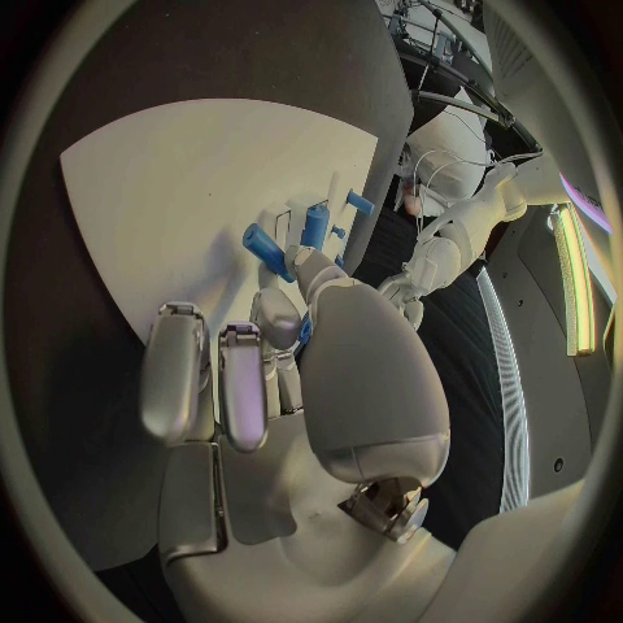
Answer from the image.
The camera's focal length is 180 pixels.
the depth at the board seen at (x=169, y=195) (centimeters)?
6.2 cm.
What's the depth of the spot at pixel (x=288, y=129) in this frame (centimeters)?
10.2 cm.
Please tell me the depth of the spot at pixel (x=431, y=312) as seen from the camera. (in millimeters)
1414 mm.
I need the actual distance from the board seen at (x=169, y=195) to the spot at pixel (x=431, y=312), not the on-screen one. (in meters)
1.841 m.
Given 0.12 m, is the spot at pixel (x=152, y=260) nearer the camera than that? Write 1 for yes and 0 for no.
1
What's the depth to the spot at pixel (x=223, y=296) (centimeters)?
13.1 cm.
